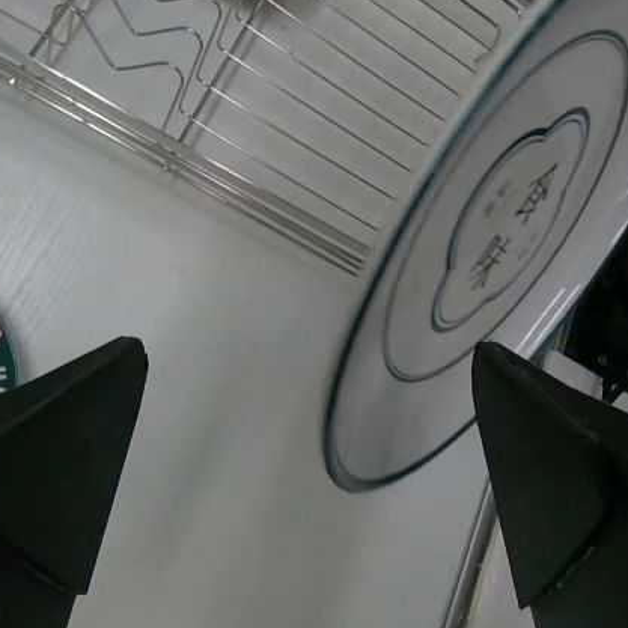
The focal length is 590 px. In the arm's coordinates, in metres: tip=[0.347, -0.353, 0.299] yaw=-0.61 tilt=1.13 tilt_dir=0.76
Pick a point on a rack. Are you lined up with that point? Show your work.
Rack: pixel (298, 101)
Spot straight below the gripper: (304, 353)
Offset right in the image ≈ 0.090 m
Offset up in the image ≈ 0.230 m
Image right, in the arm's axes = (cos(yaw), sin(yaw)) = (cos(-0.61), sin(-0.61)) = (0.820, -0.573)
Image up, in the arm's axes = (-sin(yaw), cos(yaw)) = (0.573, 0.820)
Move = offset right × image right + offset up × image up = 0.090 × (0.820, -0.573) + 0.230 × (0.573, 0.820) = (0.206, 0.137) m
New position = tip + move = (0.347, -0.353) + (0.206, 0.137) = (0.553, -0.216) m
Distance to move = √(0.206² + 0.137²) = 0.247 m
Lined up (within 0.02 m)? 0.247 ≥ 0.02, so no
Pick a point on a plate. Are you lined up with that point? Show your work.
Plate: pixel (559, 142)
Spot straight below the gripper: (304, 353)
Offset right in the image ≈ 0.071 m
Offset up in the image ≈ 0.063 m
Image right, in the arm's axes = (cos(yaw), sin(yaw)) = (cos(-0.61), sin(-0.61)) = (0.820, -0.573)
Image up, in the arm's axes = (-sin(yaw), cos(yaw)) = (0.573, 0.820)
Move = offset right × image right + offset up × image up = 0.071 × (0.820, -0.573) + 0.063 × (0.573, 0.820) = (0.094, 0.011) m
New position = tip + move = (0.347, -0.353) + (0.094, 0.011) = (0.441, -0.342) m
Distance to move = √(0.094² + 0.011²) = 0.095 m
Lined up (within 0.02 m)? 0.095 ≥ 0.02, so no
